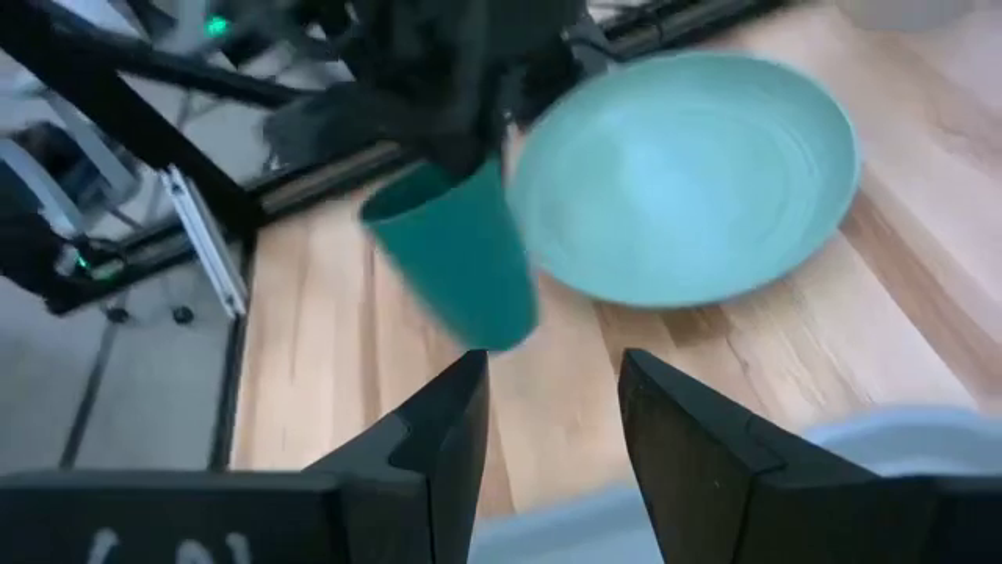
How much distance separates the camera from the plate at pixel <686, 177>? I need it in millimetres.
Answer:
It's roughly 405mm from the lens.
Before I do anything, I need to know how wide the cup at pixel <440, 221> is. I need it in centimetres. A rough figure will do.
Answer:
Just about 6cm.
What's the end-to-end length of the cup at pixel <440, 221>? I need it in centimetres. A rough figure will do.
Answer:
I'd say 11cm.
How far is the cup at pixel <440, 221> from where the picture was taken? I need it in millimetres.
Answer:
Somewhere near 233mm.
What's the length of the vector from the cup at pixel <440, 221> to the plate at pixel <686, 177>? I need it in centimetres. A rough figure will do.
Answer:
Roughly 25cm in a straight line.
